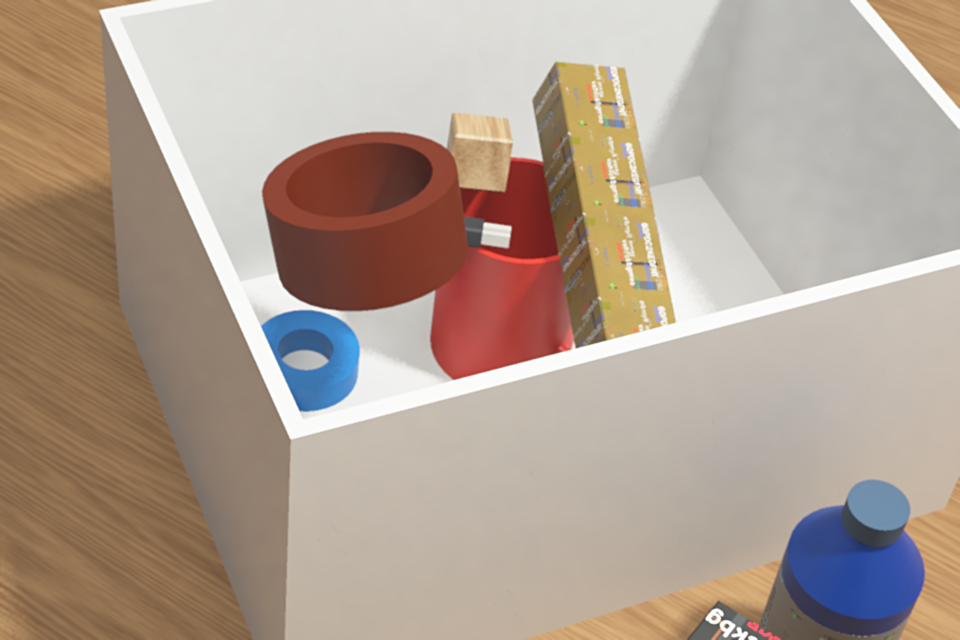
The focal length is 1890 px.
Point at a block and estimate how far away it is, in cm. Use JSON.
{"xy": [481, 150], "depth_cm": 103.4}
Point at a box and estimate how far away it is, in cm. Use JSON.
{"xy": [601, 204], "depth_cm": 100.5}
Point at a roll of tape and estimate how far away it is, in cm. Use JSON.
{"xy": [319, 340], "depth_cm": 110.7}
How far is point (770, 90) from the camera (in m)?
1.14
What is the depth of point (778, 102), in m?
1.14
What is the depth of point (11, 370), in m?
1.09
